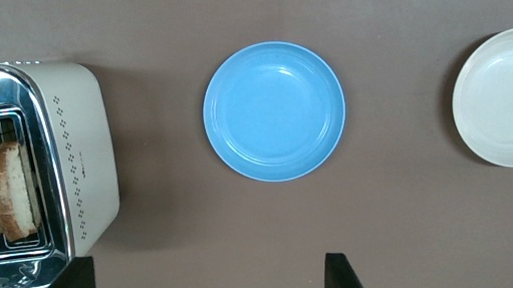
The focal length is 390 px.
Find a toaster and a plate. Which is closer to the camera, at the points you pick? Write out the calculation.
Toaster: at (45, 106), depth ~ 40.0 cm
Plate: at (275, 102), depth ~ 56.0 cm
Compare the depths: 40.0 < 56.0
Closer: toaster
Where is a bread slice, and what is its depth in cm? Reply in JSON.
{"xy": [9, 173], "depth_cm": 37.3}
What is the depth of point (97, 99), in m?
0.54
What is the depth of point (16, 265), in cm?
41.3
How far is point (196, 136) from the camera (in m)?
0.58
